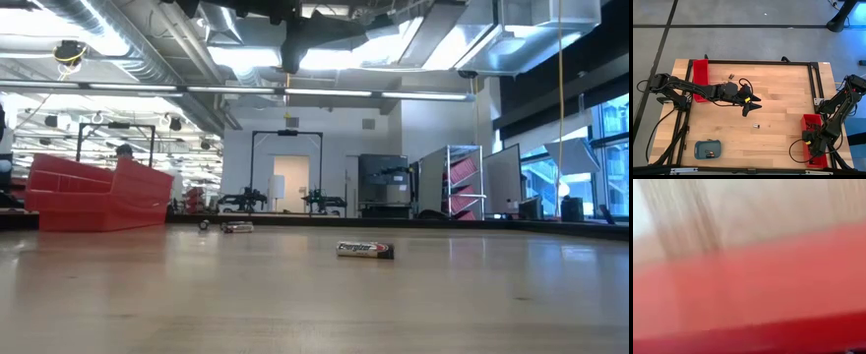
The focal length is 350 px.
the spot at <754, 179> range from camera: 12.8 cm
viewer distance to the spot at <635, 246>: 15.1 cm
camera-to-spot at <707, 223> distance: 13.8 cm
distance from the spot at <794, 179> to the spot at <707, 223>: 3.7 cm
